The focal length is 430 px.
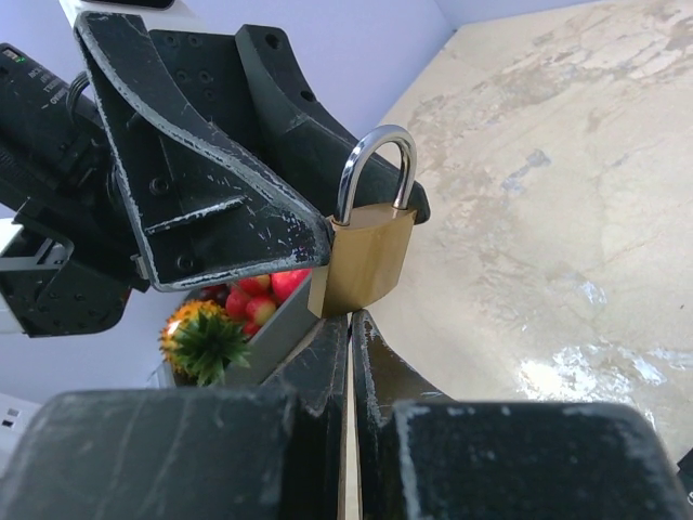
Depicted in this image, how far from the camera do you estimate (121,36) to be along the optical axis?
0.145 metres

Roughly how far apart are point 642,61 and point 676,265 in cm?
25.1

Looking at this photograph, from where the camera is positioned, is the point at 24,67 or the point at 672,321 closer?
the point at 24,67

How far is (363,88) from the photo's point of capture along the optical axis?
0.732 m

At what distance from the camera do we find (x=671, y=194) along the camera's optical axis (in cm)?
32.9

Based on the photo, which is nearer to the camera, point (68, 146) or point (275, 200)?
point (275, 200)

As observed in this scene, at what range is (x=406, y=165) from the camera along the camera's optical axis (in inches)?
5.18

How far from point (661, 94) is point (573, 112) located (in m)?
0.079

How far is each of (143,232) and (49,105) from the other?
10.8 centimetres

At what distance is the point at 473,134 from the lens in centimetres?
53.9

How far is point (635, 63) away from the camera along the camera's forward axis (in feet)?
1.410

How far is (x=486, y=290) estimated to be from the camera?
1.289 feet

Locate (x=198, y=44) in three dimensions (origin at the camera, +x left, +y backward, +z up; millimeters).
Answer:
(66, -178, 93)

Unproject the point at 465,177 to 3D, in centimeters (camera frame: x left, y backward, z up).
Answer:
(-13.0, -50.3, 10.6)

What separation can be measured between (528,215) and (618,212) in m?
0.079

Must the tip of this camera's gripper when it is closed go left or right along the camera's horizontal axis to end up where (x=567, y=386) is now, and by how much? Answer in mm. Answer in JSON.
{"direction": "right", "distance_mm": 153}

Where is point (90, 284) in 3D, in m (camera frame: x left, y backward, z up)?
(0.158, -0.251, -0.011)

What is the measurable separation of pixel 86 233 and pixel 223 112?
0.415ft

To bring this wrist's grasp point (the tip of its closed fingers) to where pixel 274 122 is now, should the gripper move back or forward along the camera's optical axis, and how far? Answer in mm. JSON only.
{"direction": "forward", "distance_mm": 33}

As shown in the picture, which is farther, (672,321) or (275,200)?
(672,321)

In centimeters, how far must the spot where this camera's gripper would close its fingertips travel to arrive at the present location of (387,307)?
32.0

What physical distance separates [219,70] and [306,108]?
4.5 cm

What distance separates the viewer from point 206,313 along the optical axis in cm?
53.9

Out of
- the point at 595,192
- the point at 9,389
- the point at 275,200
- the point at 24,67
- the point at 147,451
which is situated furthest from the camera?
the point at 9,389

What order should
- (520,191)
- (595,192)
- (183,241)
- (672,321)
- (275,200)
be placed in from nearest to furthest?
(275,200), (183,241), (672,321), (595,192), (520,191)

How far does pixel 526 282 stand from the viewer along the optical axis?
0.369m

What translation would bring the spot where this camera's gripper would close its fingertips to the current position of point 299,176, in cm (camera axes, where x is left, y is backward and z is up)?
(2.2, -2.9, 5.6)
